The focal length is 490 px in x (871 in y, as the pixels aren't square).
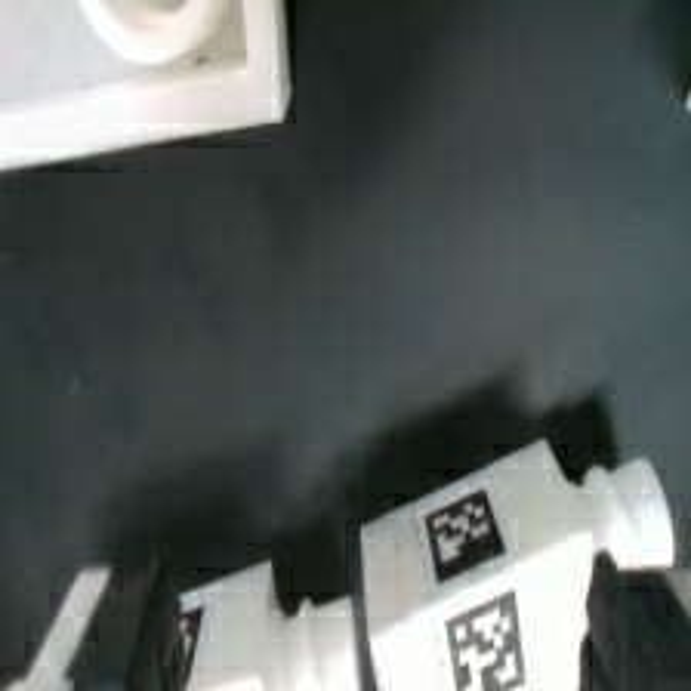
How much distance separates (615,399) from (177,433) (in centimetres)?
14.0

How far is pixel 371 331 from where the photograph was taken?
0.15 meters

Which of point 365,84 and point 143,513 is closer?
point 365,84

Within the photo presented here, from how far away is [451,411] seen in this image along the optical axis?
6.16 inches

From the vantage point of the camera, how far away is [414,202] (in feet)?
0.47

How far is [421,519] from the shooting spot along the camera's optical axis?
6.14 inches

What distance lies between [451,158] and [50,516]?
14.0 cm

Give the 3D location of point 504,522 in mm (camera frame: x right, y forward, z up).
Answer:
(45, 144, -30)

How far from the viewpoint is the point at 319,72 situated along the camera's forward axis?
13.4 centimetres

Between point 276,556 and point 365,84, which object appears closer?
point 365,84

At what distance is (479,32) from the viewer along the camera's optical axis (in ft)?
0.44

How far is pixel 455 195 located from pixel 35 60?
0.12 m

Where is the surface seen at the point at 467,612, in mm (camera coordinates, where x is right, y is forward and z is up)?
(32, 135, -42)

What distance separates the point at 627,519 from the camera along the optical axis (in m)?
0.14

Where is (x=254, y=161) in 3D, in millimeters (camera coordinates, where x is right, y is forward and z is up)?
(-27, 138, 28)

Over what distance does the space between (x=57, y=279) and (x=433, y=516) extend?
120mm

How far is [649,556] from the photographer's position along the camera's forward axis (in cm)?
14.0

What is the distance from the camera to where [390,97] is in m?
0.14

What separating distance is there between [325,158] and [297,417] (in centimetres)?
4.7

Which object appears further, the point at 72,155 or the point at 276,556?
the point at 276,556
